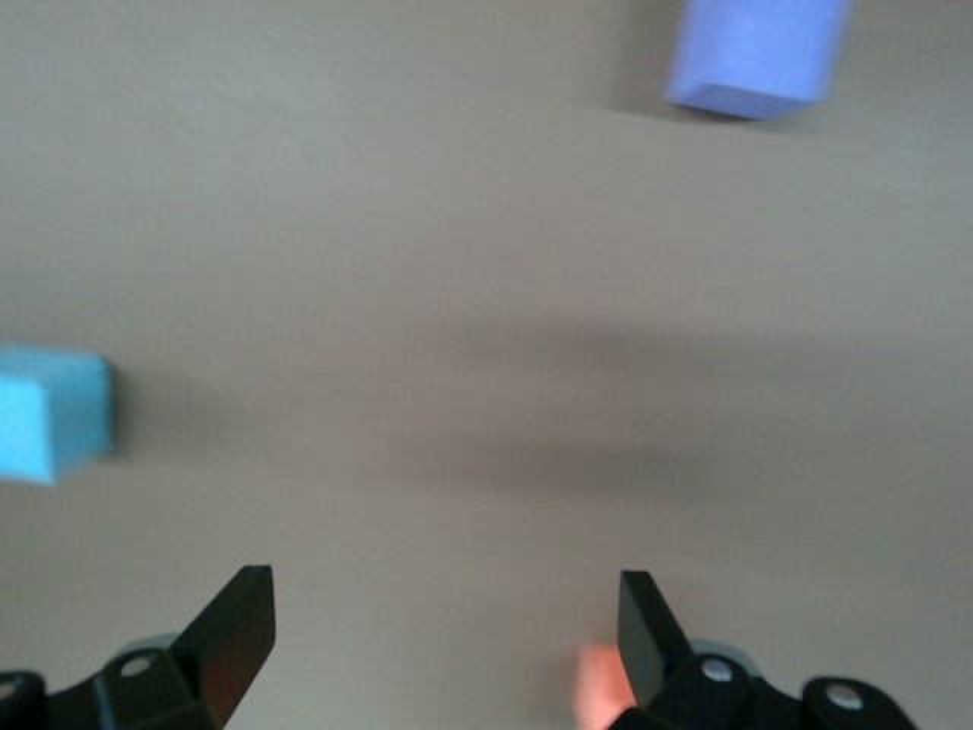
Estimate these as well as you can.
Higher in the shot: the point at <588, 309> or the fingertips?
The point at <588, 309>
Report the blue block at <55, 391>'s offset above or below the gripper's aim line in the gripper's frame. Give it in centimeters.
Up 2.5 cm
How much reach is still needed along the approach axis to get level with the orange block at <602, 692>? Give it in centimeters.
24.0 cm
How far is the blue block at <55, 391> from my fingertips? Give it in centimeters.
30.1 cm
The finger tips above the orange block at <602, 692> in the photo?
Yes
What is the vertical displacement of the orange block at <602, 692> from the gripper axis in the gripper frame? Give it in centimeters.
Down 20.7 cm
